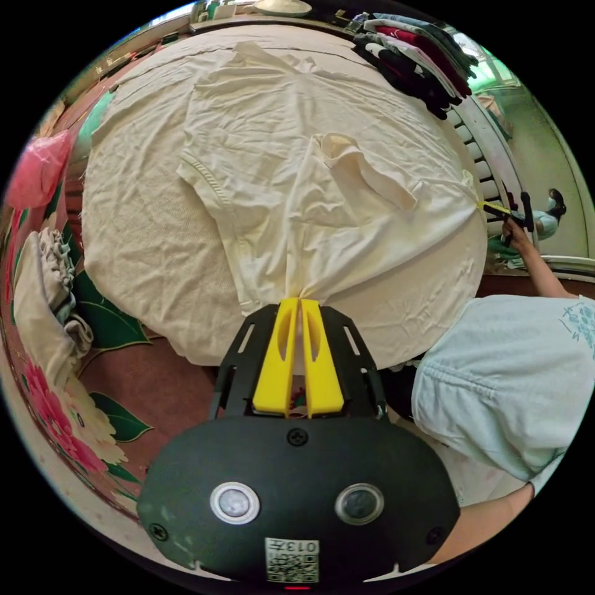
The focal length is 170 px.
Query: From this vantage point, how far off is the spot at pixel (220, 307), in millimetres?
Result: About 154 mm.
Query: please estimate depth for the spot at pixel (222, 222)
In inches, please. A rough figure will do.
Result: About 5 in.
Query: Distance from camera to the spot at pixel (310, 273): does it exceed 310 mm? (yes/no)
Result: No.
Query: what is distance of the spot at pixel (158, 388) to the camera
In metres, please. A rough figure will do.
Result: About 0.20 m.
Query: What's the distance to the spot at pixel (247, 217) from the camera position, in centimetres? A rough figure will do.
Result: About 14 cm.
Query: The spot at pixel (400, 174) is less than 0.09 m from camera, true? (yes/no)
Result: No.
